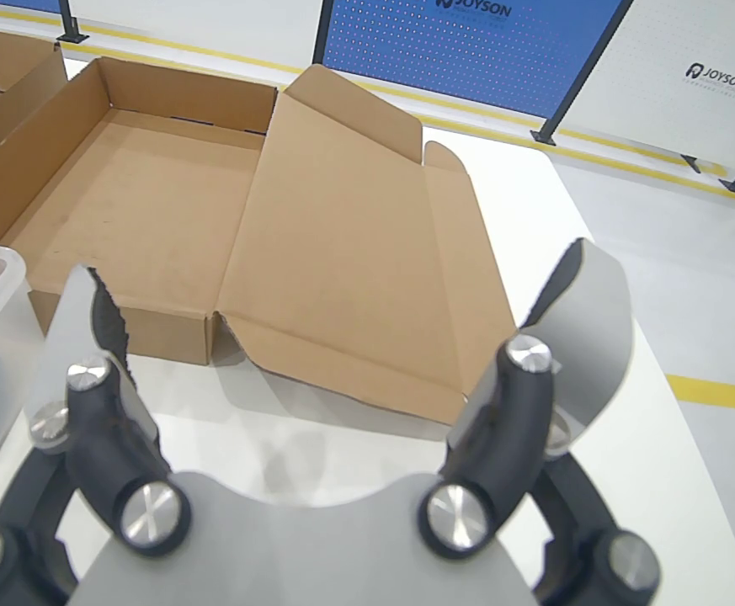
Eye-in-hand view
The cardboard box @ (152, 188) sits 37.7 cm from the camera.
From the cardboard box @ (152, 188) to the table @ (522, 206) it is 44.1 cm.
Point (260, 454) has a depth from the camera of 27.5 cm.
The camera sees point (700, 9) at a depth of 193.6 cm.
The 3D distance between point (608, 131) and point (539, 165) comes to 241.8 cm.
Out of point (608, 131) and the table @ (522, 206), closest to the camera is the table @ (522, 206).
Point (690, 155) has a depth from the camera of 261.4 cm.
